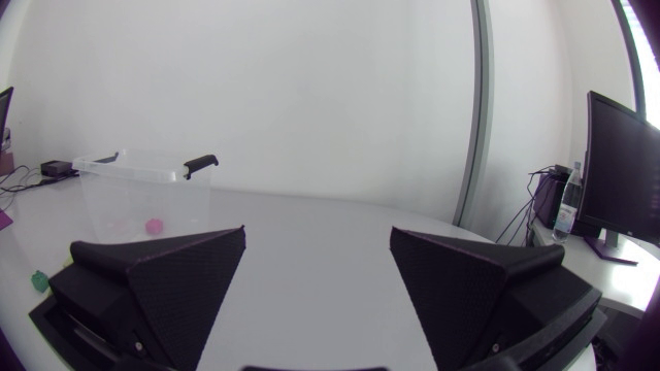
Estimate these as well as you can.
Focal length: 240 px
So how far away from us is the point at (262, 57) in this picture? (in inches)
27.6
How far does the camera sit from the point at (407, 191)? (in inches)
33.7
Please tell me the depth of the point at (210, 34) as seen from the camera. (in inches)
25.9
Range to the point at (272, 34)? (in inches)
27.0
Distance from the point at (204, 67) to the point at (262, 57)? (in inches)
8.3
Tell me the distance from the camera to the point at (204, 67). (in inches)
27.0
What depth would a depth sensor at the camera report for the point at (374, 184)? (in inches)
32.9
